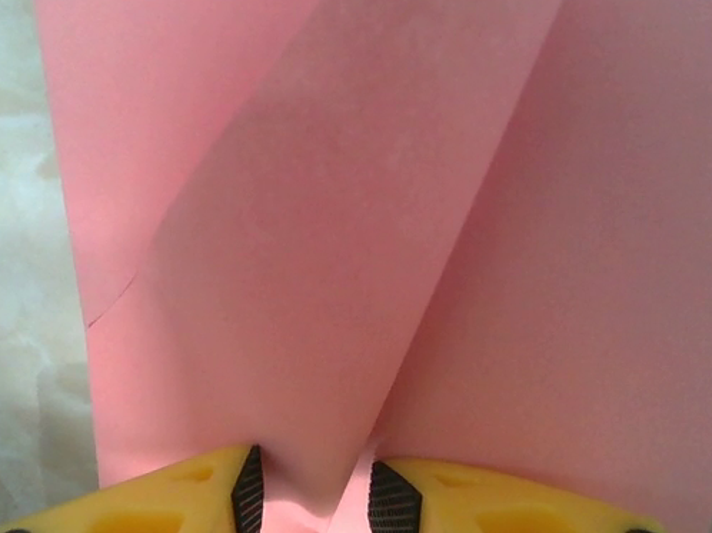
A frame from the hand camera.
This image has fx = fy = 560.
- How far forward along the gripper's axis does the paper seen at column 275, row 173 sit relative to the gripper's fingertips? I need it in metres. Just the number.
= 0.005
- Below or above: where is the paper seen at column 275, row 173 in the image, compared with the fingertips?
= Above.
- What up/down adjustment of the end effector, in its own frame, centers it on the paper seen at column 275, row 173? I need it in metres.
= 0.050 up
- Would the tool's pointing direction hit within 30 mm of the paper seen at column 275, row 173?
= No.
